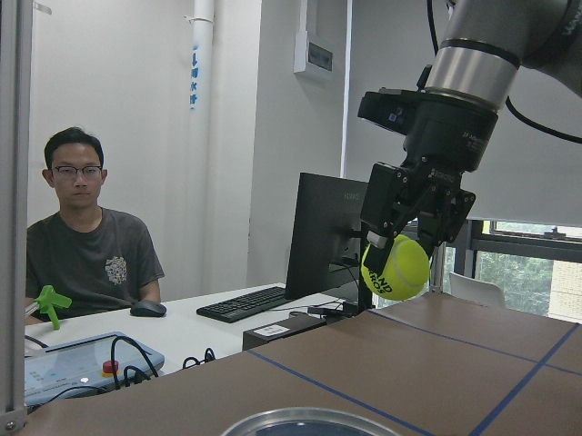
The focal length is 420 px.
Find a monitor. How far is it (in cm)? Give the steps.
Pixel: (326, 241)
Edge pixels: (328, 289), (343, 179)
Span in the image = √((343 − 328)² + (289 − 179)²) = 111 px
Actual span ≈ 31.2 cm
Depth = focal length × actual span / span in the image = 420 × 31.2 / 111 = 118.1 cm
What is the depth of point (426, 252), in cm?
40.8
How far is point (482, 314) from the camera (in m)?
1.123
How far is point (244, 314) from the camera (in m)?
1.300
